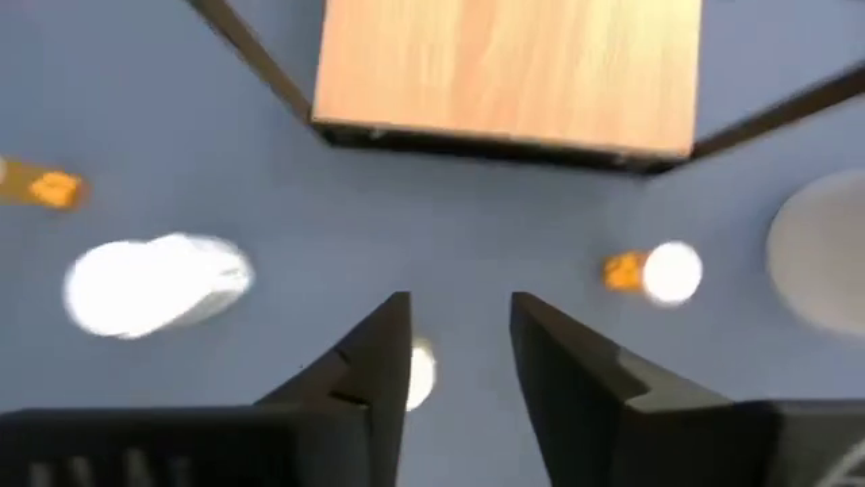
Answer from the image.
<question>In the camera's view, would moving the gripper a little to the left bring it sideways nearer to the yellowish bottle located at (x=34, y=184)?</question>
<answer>yes</answer>
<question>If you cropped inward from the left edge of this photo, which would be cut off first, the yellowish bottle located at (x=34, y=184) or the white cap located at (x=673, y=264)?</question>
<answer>the yellowish bottle</answer>
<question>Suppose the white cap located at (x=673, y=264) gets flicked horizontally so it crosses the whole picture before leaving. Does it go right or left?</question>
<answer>left</answer>
